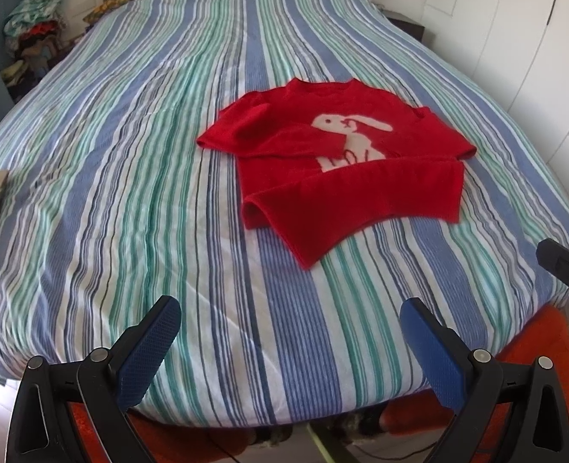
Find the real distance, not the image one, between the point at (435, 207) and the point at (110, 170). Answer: 51.7 centimetres
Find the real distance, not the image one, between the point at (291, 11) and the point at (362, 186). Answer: 115.5 centimetres
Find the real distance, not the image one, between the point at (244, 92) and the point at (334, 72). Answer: 23.4 centimetres
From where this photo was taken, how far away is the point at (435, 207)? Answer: 34.4 centimetres
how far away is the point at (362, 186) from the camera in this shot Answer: 33.3 centimetres
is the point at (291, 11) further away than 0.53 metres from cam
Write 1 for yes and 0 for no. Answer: 1
